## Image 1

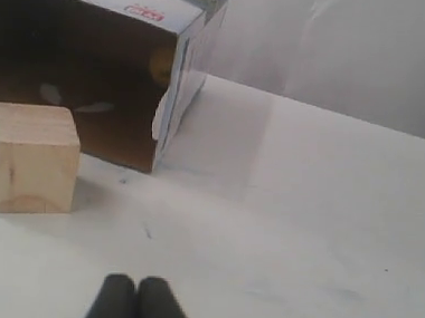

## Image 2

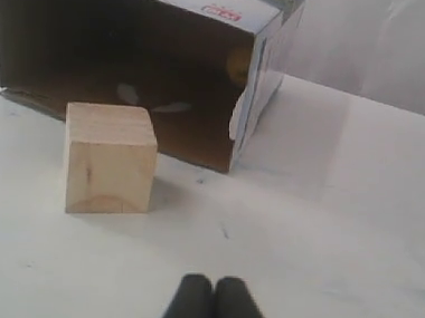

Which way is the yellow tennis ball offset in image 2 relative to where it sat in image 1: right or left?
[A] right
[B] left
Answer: A
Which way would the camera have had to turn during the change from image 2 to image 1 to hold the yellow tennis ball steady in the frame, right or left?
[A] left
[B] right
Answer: A
